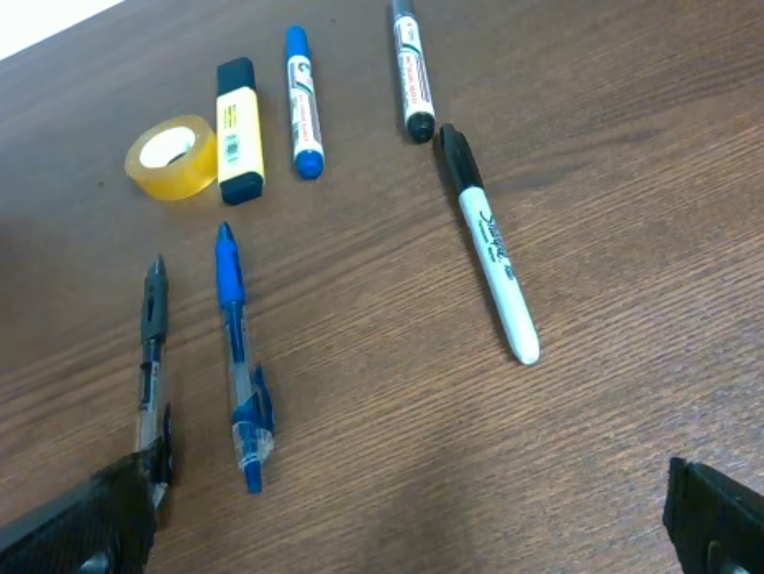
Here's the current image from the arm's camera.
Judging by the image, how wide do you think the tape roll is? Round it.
approx. 5 centimetres
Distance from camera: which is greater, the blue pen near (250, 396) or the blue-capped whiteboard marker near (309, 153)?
the blue-capped whiteboard marker
